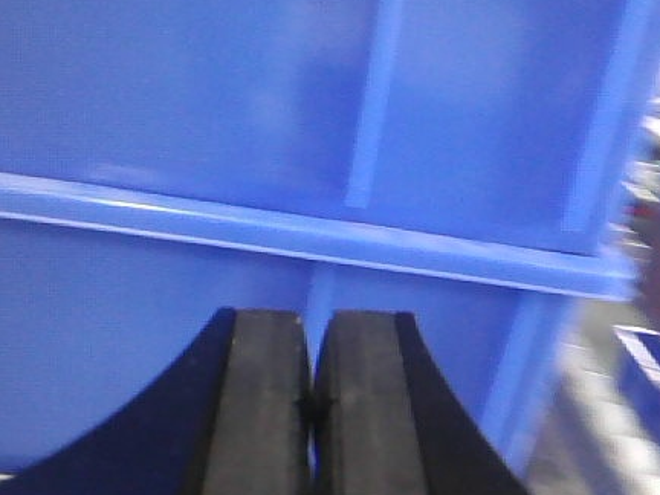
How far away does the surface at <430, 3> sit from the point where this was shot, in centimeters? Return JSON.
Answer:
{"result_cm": 27}
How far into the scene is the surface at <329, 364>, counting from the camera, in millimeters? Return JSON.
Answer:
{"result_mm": 103}
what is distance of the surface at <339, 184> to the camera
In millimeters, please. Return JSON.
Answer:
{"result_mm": 307}
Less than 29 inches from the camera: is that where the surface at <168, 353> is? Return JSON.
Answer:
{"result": true}
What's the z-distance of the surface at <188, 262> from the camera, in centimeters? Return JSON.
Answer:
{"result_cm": 32}
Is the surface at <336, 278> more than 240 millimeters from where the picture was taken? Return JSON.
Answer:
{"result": true}
